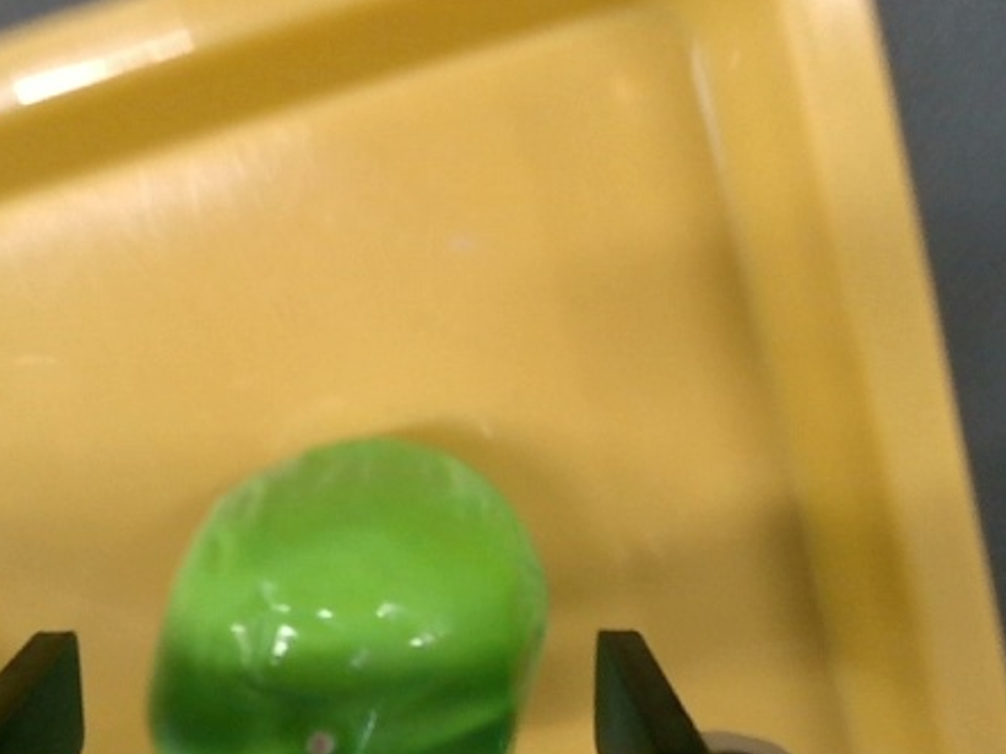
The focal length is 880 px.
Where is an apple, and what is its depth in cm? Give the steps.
Pixel: (353, 677)
Endpoints: (169, 606), (520, 707)
Size in pixels = √((520 - 169)² + (707 - 606)²) = 365 px
True size ≈ 6.2 cm
Depth = focal length · true size / size in pixels = 880 · 6.2 / 365 = 14.9 cm
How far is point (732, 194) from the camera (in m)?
0.185
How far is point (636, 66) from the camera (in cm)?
18.2
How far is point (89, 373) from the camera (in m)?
0.203
